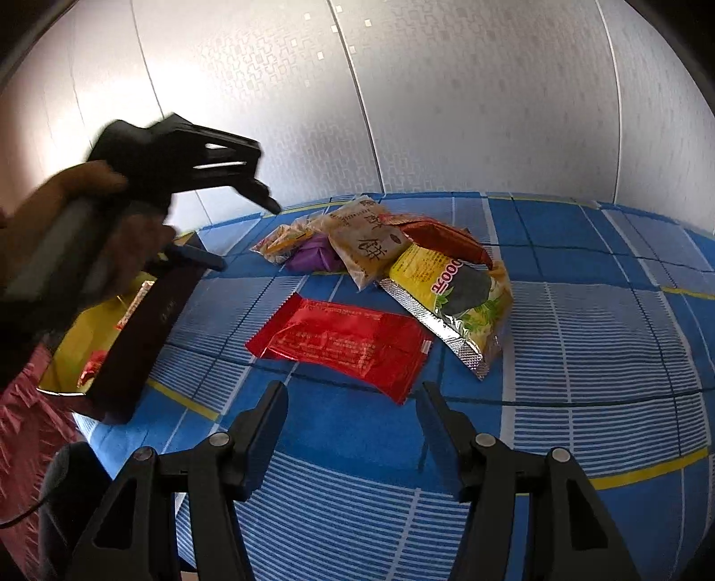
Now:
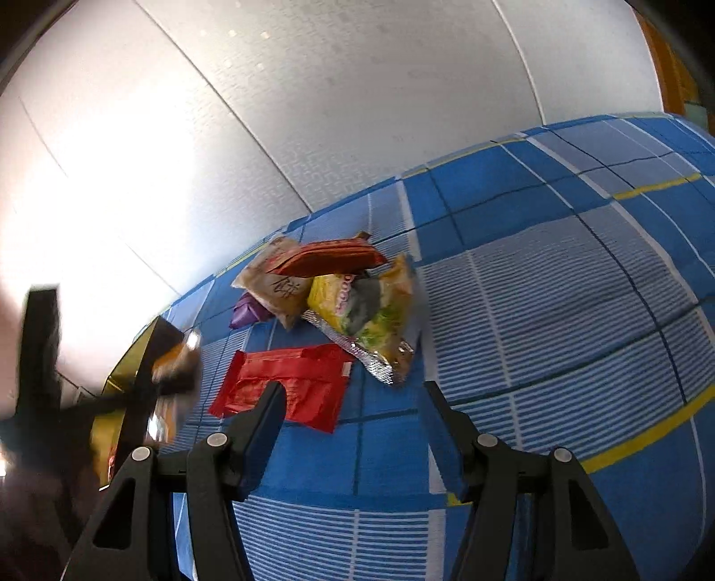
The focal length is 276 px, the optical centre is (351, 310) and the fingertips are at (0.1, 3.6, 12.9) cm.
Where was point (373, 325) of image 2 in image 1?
[475, 312]
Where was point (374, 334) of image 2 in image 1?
[475, 321]
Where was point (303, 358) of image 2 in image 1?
[382, 322]
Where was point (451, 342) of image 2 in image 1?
[528, 352]
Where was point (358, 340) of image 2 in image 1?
[451, 322]
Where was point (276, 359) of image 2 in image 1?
[348, 314]
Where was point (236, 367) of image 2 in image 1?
[289, 309]
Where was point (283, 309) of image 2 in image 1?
[363, 268]
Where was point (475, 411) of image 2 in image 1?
[542, 415]
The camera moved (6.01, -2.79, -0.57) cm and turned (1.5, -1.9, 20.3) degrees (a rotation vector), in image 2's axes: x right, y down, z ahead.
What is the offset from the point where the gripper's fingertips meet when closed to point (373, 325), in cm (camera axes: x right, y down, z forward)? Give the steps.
Same point in image 1: (475, 312)
Lens distortion: too large to triangulate
Depth: about 14.8 cm
Right of the camera = (x - centre x) * depth / focal length = (373 - 351) * 14.8 / 276 = 1.2 cm
Down from the camera = (y - centre y) * depth / focal length = (325 - 310) * 14.8 / 276 = 0.8 cm
Offset = (right, down, depth) - fingertips = (1.2, 0.8, 14.8) - (0.1, 3.6, 12.9) = (1.1, -2.8, 1.9) cm
Is that point where the fingertips would close? no
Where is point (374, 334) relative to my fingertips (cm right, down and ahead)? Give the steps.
Same point in image 1: (475, 321)
Lens distortion: too large to triangulate
Depth: about 14.6 cm
Right of the camera = (x - centre x) * depth / focal length = (374 - 351) * 14.6 / 276 = 1.2 cm
Down from the camera = (y - centre y) * depth / focal length = (334 - 310) * 14.6 / 276 = 1.3 cm
Offset = (right, down, depth) - fingertips = (1.2, 1.3, 14.6) - (0.1, 3.6, 12.9) = (1.1, -2.3, 1.7) cm
Is that point where the fingertips would close? no
